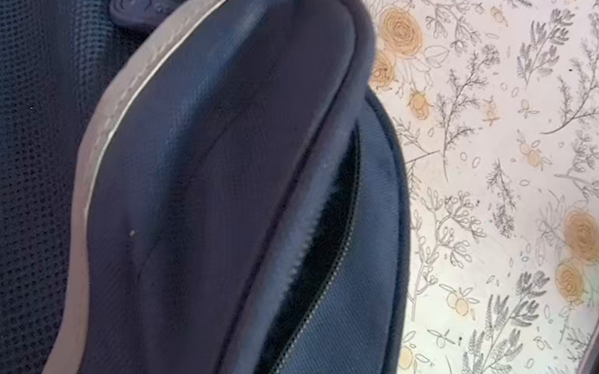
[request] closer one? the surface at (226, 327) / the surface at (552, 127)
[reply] The surface at (226, 327).
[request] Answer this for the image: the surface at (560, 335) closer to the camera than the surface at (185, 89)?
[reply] Nope.
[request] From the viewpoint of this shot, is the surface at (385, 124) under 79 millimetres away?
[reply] Nope.
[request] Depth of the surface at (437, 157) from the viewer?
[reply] 395 millimetres.
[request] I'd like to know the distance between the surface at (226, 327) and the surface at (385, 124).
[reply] 102 millimetres.
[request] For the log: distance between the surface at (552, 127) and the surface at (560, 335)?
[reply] 152 millimetres.
